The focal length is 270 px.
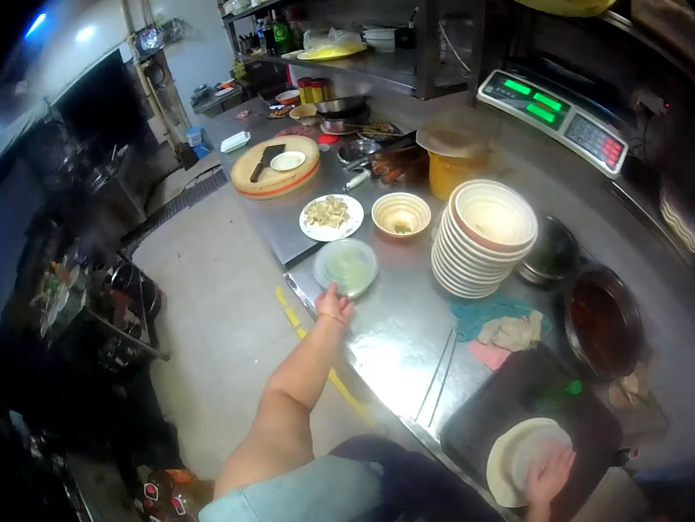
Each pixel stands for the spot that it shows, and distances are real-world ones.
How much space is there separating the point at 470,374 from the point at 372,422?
806 millimetres

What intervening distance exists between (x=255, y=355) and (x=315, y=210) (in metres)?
1.01

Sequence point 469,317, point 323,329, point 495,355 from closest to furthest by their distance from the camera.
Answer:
point 323,329 < point 495,355 < point 469,317

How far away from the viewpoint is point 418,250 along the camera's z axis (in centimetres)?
81.9

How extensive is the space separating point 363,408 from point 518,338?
90.8 centimetres

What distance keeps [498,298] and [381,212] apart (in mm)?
460

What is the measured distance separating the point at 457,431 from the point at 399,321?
33.6 centimetres

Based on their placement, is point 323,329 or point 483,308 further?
point 483,308

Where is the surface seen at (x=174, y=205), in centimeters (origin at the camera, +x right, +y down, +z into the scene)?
(-190.7, -59.6, 243.2)

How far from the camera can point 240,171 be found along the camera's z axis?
1043 mm

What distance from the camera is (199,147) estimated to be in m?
2.82

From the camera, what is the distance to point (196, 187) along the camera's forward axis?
2.58m

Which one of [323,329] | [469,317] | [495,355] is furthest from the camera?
[469,317]

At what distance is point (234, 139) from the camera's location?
1.29 metres

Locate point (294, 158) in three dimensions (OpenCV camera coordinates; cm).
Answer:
(-22.4, -41.6, 102.5)

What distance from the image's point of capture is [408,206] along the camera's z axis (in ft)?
2.78

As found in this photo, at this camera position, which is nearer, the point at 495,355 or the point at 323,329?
the point at 323,329

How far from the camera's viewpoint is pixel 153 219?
7.853 feet

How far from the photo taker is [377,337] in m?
0.69

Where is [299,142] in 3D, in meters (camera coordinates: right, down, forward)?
(-0.223, -0.527, 1.101)

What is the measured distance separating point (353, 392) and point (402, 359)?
733 millimetres

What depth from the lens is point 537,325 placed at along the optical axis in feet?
1.95
